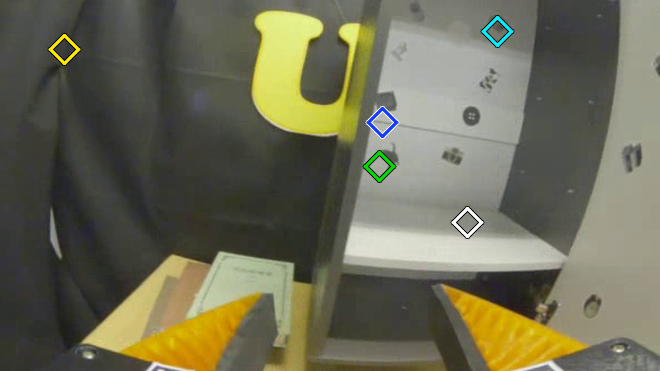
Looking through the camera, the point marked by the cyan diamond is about 24.7 inches away.
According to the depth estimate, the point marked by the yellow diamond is 26.4 inches from the camera.
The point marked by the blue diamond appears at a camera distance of 26.9 inches.
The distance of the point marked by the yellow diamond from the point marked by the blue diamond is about 32.7 inches.
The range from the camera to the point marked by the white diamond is 25.5 inches.
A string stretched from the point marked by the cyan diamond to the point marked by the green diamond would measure 16.2 inches.
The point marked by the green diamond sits 28.0 inches from the camera.
